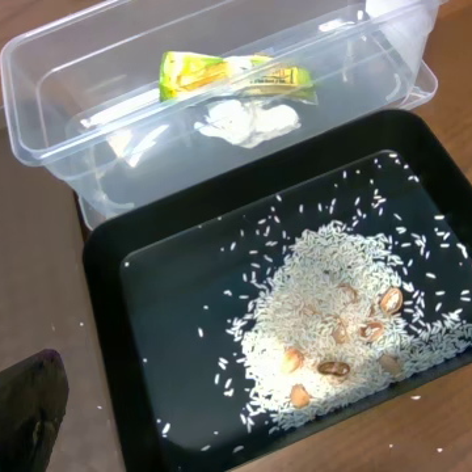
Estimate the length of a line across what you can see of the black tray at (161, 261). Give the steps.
Physical span ≈ 18.8 cm
Opposite edges: (249, 165), (352, 415)
Span in the image = √((352 − 249)² + (415 − 165)²) = 270 px
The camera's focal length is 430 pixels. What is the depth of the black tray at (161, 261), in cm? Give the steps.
Distance from the camera = focal length × physical span ÷ span in the image = 430 × 18.8 ÷ 270 = 29.9 cm
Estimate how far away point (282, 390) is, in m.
0.279
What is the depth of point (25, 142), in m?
0.268
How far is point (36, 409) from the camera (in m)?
0.085
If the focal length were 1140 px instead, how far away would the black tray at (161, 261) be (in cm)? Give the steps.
Distance from the camera = focal length × physical span ÷ span in the image = 1140 × 18.8 ÷ 270 = 79.4 cm
